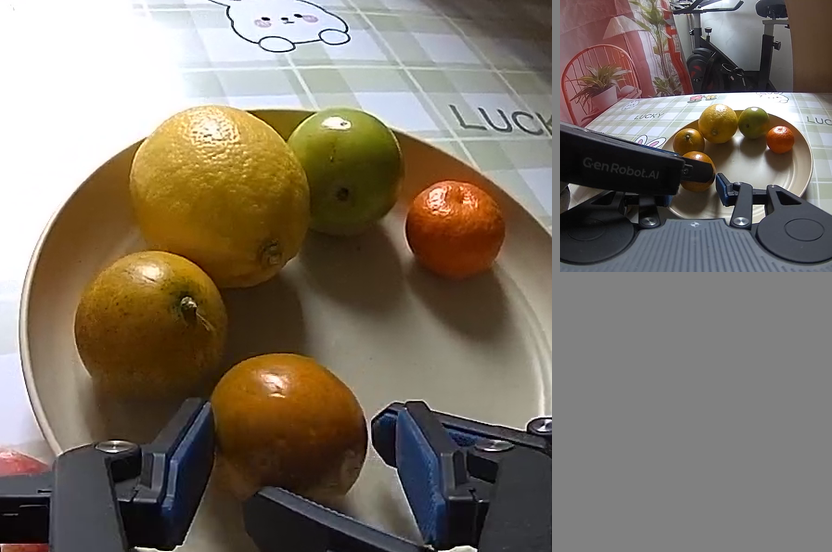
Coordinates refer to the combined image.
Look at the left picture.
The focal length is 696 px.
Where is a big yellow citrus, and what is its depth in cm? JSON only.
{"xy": [221, 194], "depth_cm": 19.7}
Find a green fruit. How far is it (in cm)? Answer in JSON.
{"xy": [346, 169], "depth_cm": 23.8}
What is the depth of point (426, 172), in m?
0.275
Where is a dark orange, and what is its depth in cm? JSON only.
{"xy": [286, 421], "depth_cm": 14.2}
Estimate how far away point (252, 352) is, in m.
0.220
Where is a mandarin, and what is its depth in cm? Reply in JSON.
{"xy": [455, 229], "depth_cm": 24.4}
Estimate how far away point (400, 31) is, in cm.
39.9
